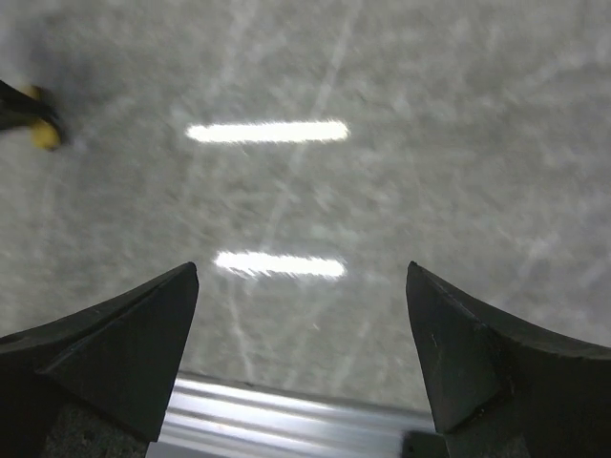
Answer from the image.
Along the viewing direction, how far away is point (69, 339) in mm? Format: JSON
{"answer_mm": 77}

Tell me the distance from the viewpoint to point (58, 359). [mm] Format: JSON
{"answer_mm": 72}

Is the camera closer to point (37, 362) than to point (73, 228)? Format: JSON
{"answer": true}

Say how much deeper point (336, 364) sits than point (471, 73). [mm] Format: JSON
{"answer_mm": 69}

